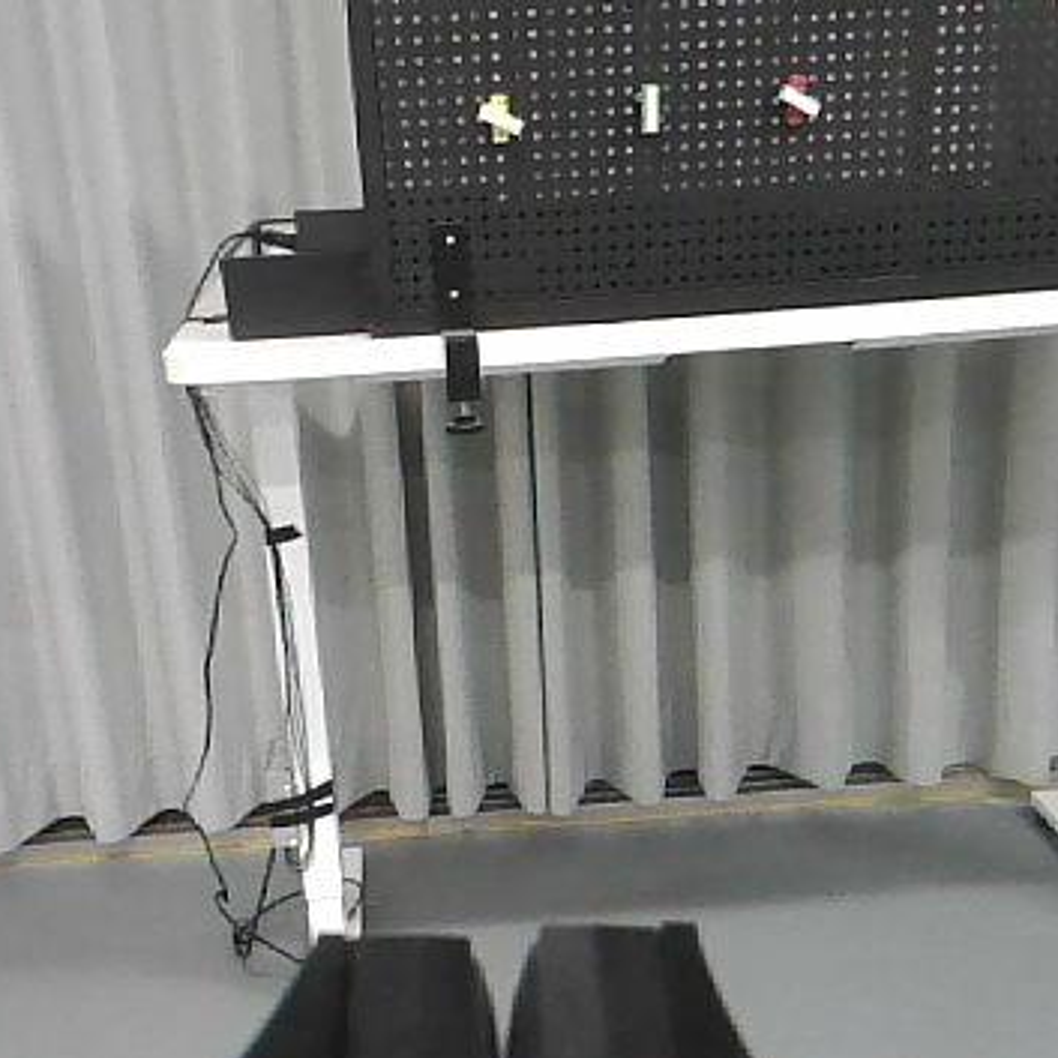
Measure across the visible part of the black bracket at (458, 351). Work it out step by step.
Real size ≈ 17.9 cm
Edge pixels: (449, 225), (465, 434)
Apparent size = √((465 − 449)² + (434 − 225)²) = 210 px
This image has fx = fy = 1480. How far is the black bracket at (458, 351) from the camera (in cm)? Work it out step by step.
Depth = focal length × real size ÷ apparent size = 1480 × 17.9 ÷ 210 = 126.2 cm
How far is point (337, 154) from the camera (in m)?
1.93
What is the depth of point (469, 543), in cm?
209.8
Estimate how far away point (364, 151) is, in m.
1.25
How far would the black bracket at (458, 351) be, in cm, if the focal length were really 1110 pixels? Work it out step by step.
Depth = focal length × real size ÷ apparent size = 1110 × 17.9 ÷ 210 = 94.6 cm
